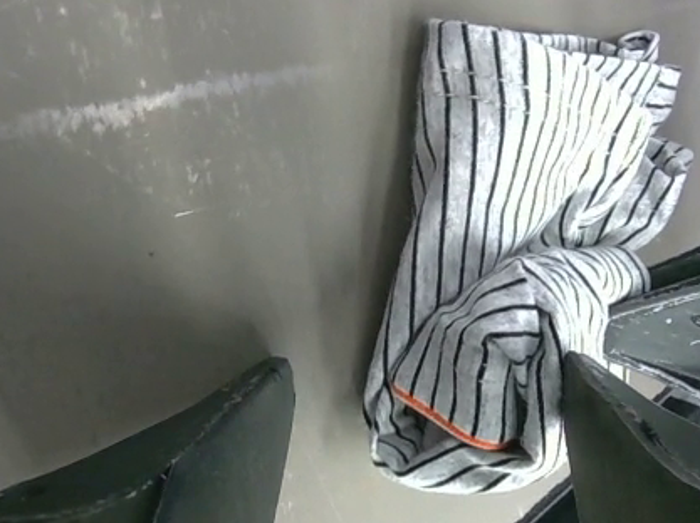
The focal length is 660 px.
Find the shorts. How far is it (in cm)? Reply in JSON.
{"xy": [517, 200], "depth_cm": 16.3}
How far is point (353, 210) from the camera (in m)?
0.154
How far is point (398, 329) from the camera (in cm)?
16.4
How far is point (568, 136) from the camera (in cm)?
16.4
